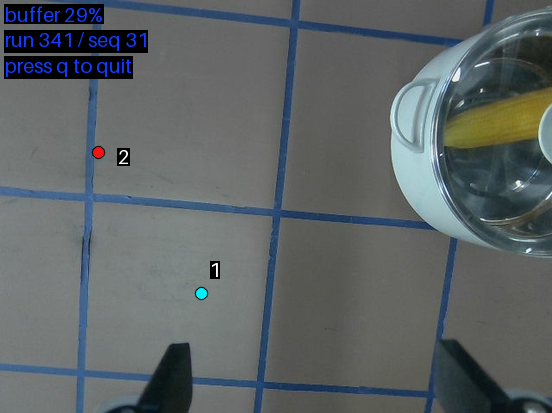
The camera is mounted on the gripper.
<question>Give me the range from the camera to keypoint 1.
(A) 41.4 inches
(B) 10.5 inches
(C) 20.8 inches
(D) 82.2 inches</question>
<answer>(C)</answer>
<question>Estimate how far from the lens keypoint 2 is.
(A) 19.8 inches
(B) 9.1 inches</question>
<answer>(A)</answer>
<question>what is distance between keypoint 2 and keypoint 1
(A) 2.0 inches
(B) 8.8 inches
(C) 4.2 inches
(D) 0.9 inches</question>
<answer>(B)</answer>
